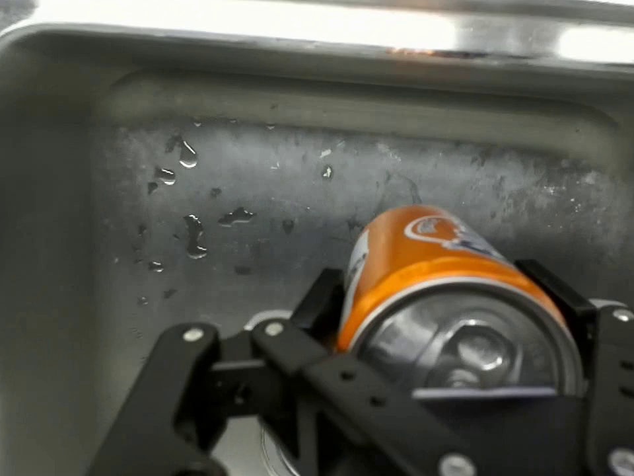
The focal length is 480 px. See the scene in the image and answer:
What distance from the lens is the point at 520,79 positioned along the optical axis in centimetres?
21.8

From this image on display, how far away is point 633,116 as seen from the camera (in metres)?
0.26

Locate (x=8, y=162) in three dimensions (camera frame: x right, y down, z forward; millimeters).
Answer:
(-163, -40, 262)

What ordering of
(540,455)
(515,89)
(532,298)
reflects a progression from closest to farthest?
(540,455) < (532,298) < (515,89)

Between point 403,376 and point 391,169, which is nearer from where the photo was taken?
point 403,376

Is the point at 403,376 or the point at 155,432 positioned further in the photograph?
the point at 403,376

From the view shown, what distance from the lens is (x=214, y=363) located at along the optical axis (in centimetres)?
11.3

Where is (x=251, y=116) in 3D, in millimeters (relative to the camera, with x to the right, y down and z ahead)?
(-44, -83, 330)

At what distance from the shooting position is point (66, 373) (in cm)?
33.7

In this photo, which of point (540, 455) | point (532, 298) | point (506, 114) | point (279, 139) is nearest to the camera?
point (540, 455)

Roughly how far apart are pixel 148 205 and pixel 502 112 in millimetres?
253

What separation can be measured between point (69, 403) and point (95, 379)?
1.36 inches

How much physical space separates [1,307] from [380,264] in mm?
229

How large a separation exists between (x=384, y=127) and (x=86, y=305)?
245mm

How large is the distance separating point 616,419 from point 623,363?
0.02m

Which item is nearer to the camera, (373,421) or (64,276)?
(373,421)

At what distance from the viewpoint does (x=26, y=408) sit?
0.30 m

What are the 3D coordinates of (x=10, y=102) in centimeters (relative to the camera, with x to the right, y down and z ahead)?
(-15.4, -6.8, 24.8)

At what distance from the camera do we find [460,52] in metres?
0.19

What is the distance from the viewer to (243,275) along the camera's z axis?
0.36 m

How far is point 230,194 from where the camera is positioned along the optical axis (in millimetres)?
347

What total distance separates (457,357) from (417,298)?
0.02m

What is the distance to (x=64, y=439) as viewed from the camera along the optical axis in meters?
0.34
